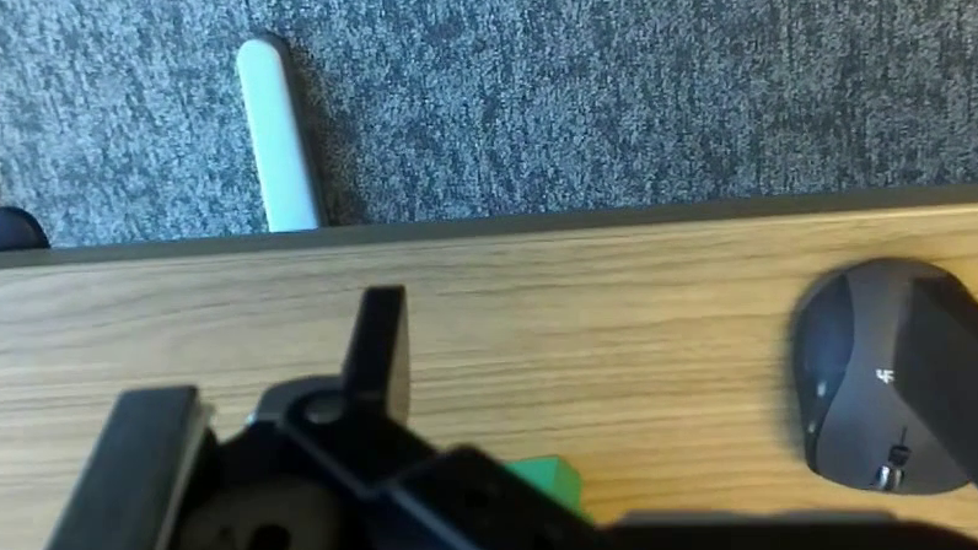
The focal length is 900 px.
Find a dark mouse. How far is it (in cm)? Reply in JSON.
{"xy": [874, 452], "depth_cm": 32.4}
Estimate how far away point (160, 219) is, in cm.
129.7
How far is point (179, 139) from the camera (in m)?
1.25
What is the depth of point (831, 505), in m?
0.39
